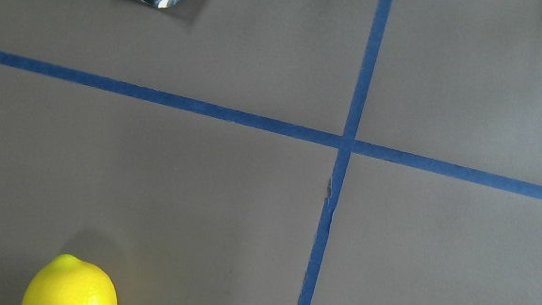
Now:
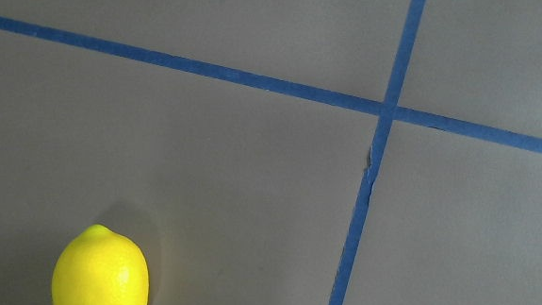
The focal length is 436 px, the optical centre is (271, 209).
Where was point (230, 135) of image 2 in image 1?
[197, 165]
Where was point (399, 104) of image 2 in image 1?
[357, 138]
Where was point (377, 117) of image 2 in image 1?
[337, 150]
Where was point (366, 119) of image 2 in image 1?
[326, 151]
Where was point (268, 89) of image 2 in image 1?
[233, 121]
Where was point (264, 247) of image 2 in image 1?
[230, 272]
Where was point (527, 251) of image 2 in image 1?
[472, 274]
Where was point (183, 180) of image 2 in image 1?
[151, 208]
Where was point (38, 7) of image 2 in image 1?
[2, 33]
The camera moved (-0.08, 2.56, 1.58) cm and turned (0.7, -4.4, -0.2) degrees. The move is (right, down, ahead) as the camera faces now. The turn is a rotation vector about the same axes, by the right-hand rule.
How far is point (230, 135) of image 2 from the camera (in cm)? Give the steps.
Match in image 1: (197, 165)
Lens distortion: small
Without the rotation = (197, 165) rotated by (-0.7, 4.4, 0.2) degrees = (231, 171)
Shift in y = 171 - 135 = 36 px
Pixels from centre = 171 - 209 = -38 px
Depth = (focal length · move down - pixels from centre · move ahead) / shift = (436 · 2.56 - (-38) · 1.58) / 36 = (1116.16 - (-60.04)) / 36 = 1176.2 / 36 = 32.7 cm
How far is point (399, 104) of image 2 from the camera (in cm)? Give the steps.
Match in image 1: (357, 138)
Lens distortion: small
Without the rotation = (357, 138) rotated by (-0.7, 4.4, 0.2) degrees = (392, 143)
Shift in y = 143 - 104 = 39 px
Pixels from centre = 143 - 209 = -66 px
Depth = (focal length · move down - pixels from centre · move ahead) / shift = (436 · 2.56 - (-66) · 1.58) / 39 = (1116.16 - (-104.28)) / 39 = 1220.44 / 39 = 31.3 cm
